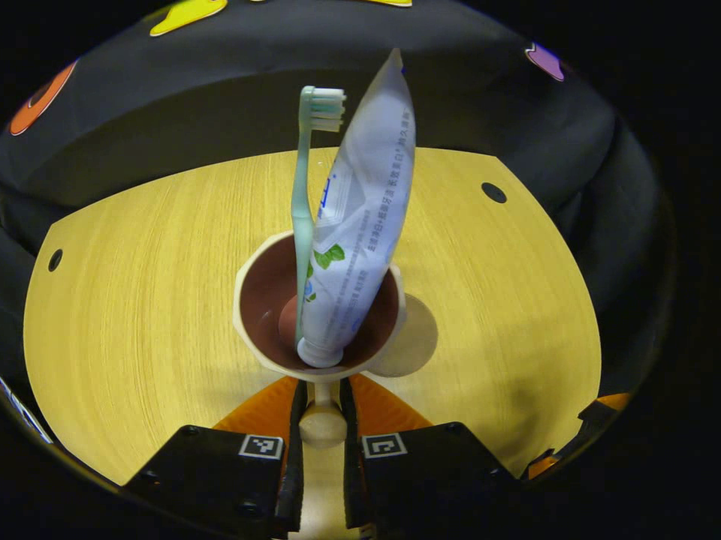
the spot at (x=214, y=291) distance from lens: 209 mm
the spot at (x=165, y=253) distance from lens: 216 mm
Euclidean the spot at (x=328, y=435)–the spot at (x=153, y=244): 309 mm
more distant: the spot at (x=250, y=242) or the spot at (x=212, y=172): the spot at (x=212, y=172)
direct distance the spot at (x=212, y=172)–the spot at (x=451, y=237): 348 mm
